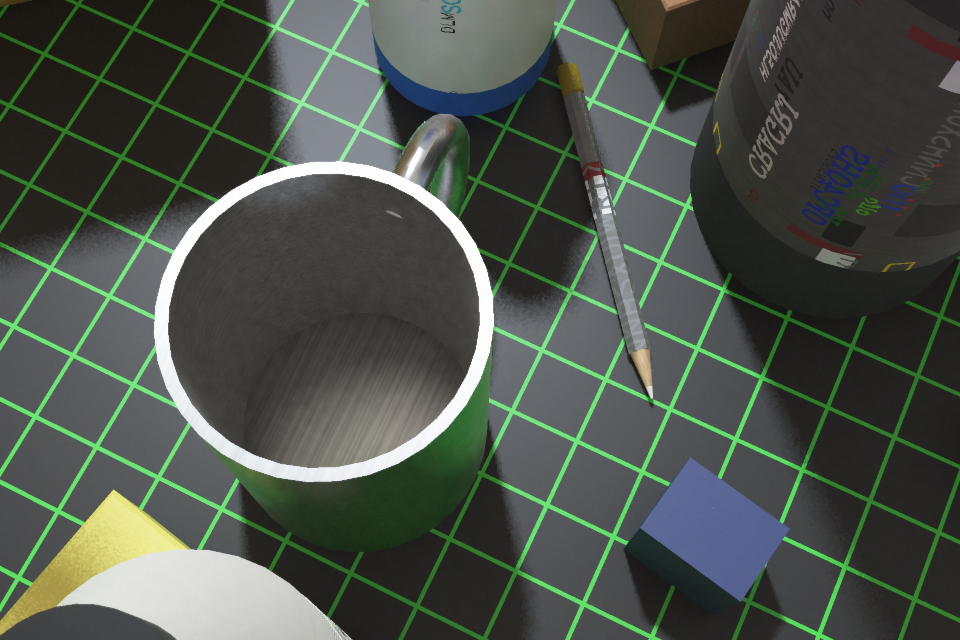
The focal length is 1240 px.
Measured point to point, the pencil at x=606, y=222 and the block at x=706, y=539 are 10.9 centimetres apart.
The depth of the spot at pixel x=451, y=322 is 34.6 centimetres.
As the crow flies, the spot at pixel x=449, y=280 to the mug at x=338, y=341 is 7.2 centimetres.
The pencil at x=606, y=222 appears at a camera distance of 38.6 centimetres.
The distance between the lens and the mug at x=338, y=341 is 37.5 centimetres.
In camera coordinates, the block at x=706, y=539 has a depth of 32.4 centimetres.
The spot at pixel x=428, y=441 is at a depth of 26.6 centimetres.
